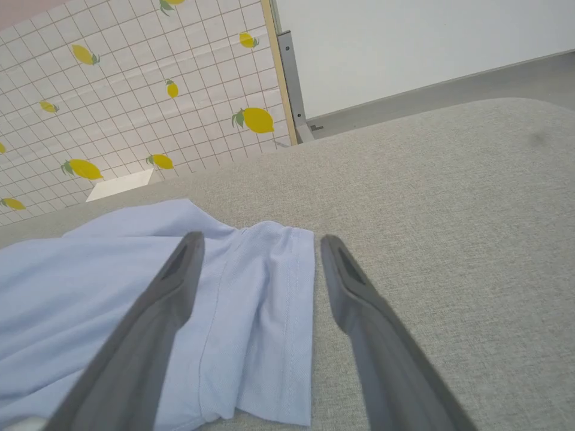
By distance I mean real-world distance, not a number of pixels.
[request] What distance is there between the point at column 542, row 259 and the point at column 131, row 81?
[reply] It's about 825 mm.
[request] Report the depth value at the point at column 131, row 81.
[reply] Its depth is about 696 mm.
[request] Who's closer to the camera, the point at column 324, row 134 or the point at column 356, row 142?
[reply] That would be the point at column 356, row 142.
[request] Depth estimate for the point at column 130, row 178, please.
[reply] Close to 850 mm.
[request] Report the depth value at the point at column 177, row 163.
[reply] Its depth is about 864 mm.
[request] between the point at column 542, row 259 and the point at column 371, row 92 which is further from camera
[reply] The point at column 371, row 92, I'd say.
